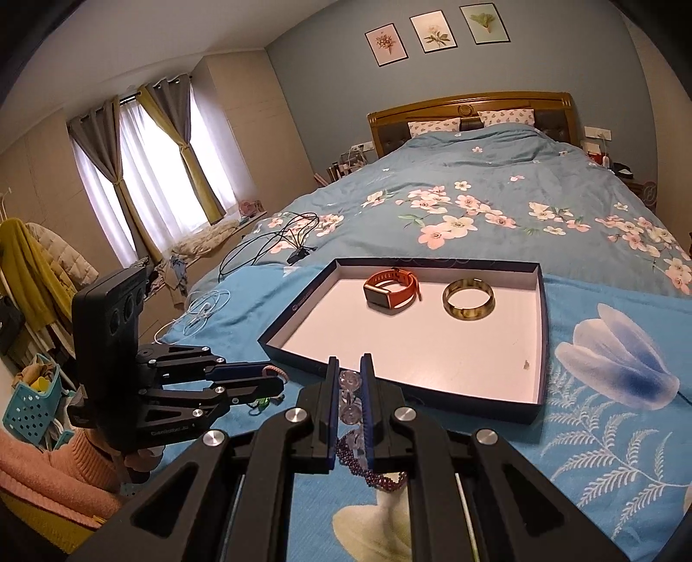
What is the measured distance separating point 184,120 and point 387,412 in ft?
9.806

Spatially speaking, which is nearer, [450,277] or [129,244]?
[450,277]

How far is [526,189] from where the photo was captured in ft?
2.438

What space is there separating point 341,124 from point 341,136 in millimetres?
134

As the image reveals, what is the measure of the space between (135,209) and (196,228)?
0.702m

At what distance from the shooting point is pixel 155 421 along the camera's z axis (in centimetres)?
11.7

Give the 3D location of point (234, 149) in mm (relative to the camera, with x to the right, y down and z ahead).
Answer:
(-1111, -1476, 2136)

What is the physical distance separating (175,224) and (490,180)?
2530mm

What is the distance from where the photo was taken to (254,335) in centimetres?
37.1

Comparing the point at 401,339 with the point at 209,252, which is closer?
the point at 401,339

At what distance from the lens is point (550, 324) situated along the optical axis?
0.712 feet

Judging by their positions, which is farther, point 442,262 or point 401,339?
point 442,262

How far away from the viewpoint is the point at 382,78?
174.5 centimetres

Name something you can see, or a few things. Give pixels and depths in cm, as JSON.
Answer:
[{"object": "headboard", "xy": [471, 108], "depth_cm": 150.2}]

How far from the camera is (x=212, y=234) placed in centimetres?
211.4

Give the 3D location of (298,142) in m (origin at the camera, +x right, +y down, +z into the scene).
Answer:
(-0.556, -1.799, 2.616)

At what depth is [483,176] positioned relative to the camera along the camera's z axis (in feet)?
2.851

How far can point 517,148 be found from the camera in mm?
1163
